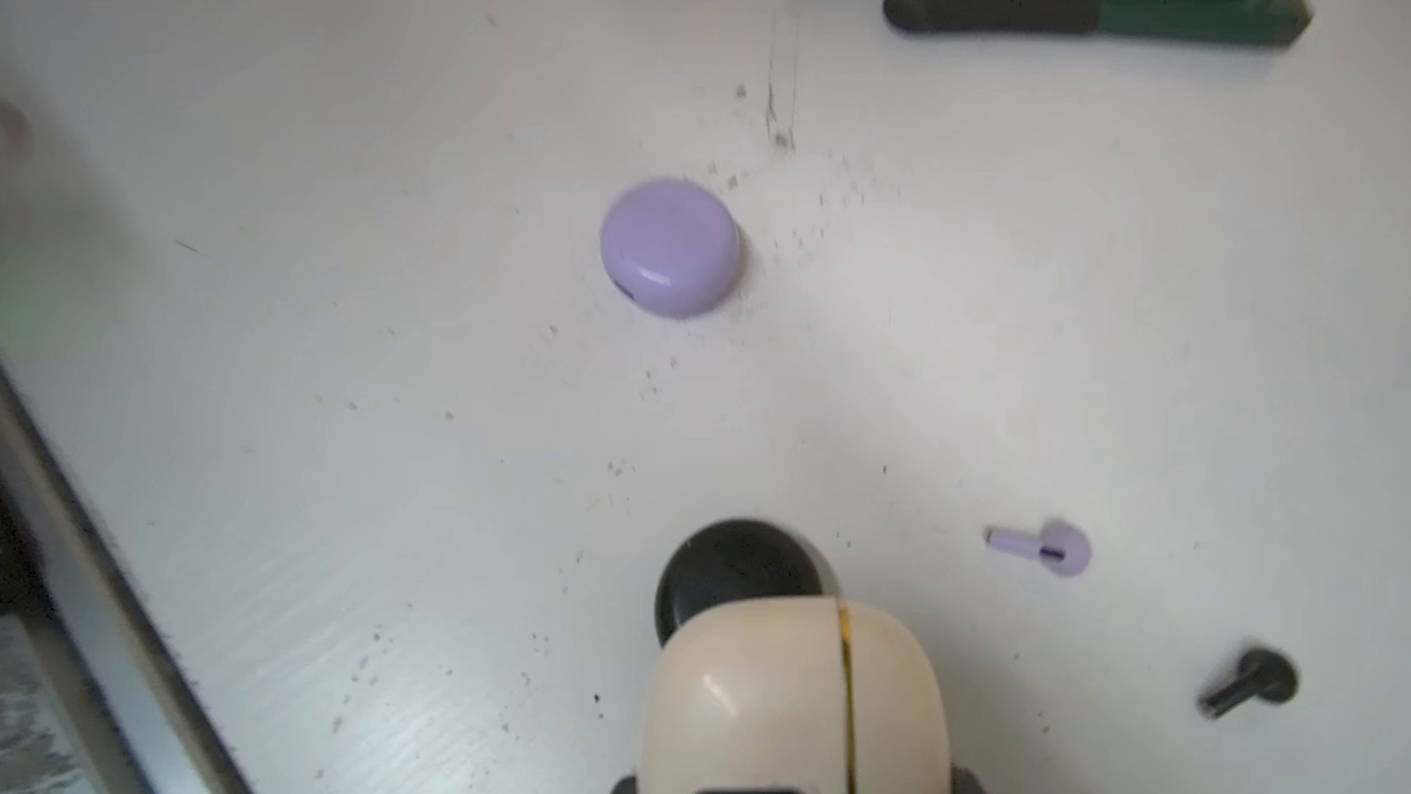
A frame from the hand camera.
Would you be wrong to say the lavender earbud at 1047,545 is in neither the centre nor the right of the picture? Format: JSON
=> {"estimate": "yes"}
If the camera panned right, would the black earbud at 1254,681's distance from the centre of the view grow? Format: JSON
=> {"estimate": "no"}
